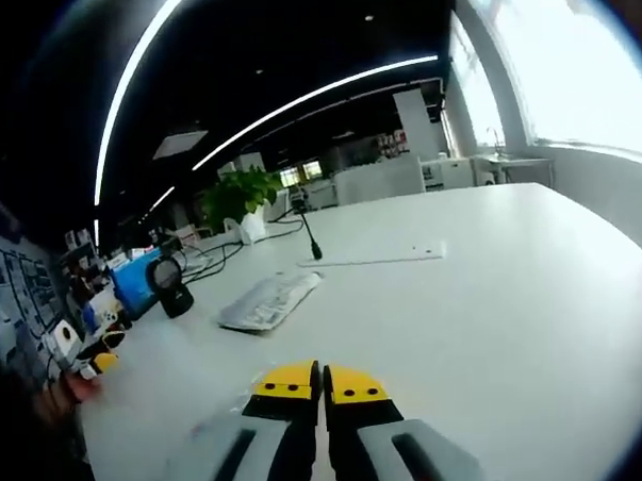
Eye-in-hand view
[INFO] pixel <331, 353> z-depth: 21.6 cm
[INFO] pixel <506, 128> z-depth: 142.7 cm
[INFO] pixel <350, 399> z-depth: 6.7 cm
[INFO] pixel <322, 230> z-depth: 72.0 cm
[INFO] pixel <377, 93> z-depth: 431.0 cm
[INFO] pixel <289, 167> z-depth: 565.6 cm
